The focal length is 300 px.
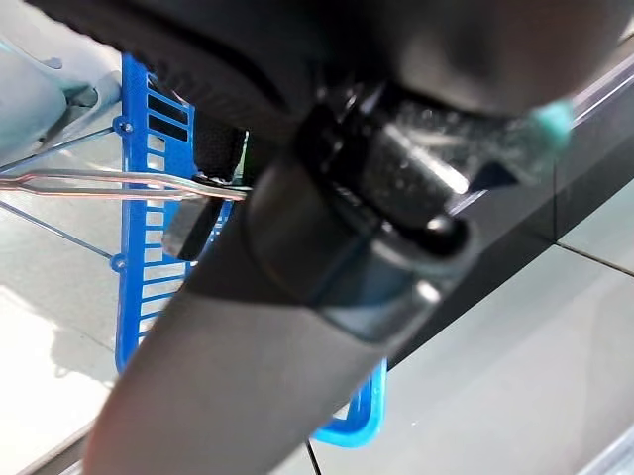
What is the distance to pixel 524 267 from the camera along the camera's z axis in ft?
2.21

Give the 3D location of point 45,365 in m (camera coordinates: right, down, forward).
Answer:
(-0.455, 0.190, 0.487)

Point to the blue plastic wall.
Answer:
(149, 199)

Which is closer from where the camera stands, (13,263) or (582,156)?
(13,263)

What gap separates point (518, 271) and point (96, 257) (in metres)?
0.82

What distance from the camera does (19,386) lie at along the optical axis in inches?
19.15

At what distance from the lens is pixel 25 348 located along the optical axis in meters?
0.47

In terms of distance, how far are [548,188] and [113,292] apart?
82.2cm

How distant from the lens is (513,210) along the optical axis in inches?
22.99

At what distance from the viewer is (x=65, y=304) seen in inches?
18.23

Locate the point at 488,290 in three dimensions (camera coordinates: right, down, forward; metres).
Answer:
(0.374, 0.086, 0.660)

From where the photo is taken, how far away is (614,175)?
668mm

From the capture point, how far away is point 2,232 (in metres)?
0.40

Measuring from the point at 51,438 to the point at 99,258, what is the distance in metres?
0.39

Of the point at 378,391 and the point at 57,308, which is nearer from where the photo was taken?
the point at 378,391

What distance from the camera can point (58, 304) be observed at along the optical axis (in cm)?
45.9

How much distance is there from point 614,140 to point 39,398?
1219mm
